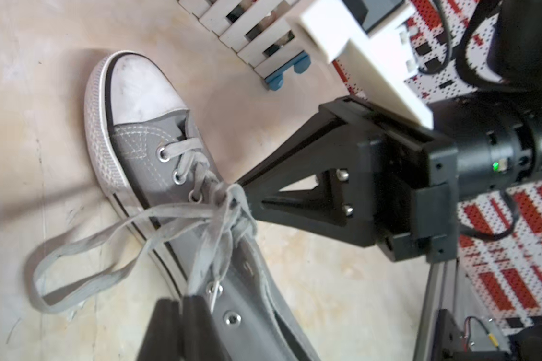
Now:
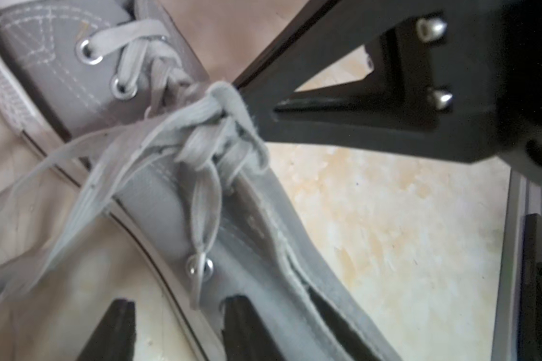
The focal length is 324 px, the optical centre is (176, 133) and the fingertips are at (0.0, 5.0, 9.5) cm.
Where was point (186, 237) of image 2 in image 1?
[210, 270]
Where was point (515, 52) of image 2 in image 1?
[379, 195]
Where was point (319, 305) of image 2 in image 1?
[279, 322]
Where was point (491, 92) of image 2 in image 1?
[370, 210]
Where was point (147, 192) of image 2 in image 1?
[190, 241]
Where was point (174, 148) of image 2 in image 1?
[209, 220]
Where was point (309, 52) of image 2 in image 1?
[283, 174]
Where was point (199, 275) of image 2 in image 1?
[214, 294]
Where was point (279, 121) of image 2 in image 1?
[264, 208]
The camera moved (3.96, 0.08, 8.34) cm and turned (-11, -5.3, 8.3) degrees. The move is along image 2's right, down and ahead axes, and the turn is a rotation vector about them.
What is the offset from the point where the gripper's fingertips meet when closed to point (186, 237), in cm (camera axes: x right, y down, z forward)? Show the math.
Same point in image 1: (210, 270)
Lens distortion: small
With the camera's turn undone = (210, 270) rotated by (11, 5.3, -8.3) degrees = (252, 195)
Disparity in x = 252 - 186 = 66 px
Pixels from centre = 252 - 176 = 76 px
Depth = (focal length * move right - pixels from centre * move ahead) / disparity = (324 * 3.96 - 76 * 8.34) / 66 = (1283.04 - 633.84) / 66 = 649.2 / 66 = 9.8 cm
Right of the camera: about 0.3 cm
Down from the camera: about 2.9 cm
From the fingertips = (right, down, depth) - fingertips = (0.3, 2.9, 9.8) - (0.0, 5.0, 9.5) = (0.3, -2.1, 0.3) cm
Would closing now pinch that exact spot? maybe
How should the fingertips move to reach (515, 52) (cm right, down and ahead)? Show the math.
Same point in image 1: (379, 195)
Lens distortion: small
With the camera's turn undone = (379, 195) rotated by (11, 5.3, -8.3) degrees = (424, 101)
Disparity in x = 424 - 515 = -91 px
Pixels from centre = 424 - 176 = 248 px
Depth = (focal length * move right - pixels from centre * move ahead) / disparity = (324 * 3.96 - 248 * 8.34) / (-91) = (1283.04 - 2068.32) / (-91) = -785.28 / (-91) = 8.6 cm
Right of the camera: about 9.0 cm
Down from the camera: about -2.0 cm
From the fingertips = (right, down, depth) - fingertips = (9.0, -2.0, 8.6) - (0.0, 5.0, 9.5) = (9.0, -7.0, -0.9) cm
Would closing now pinch that exact spot? no
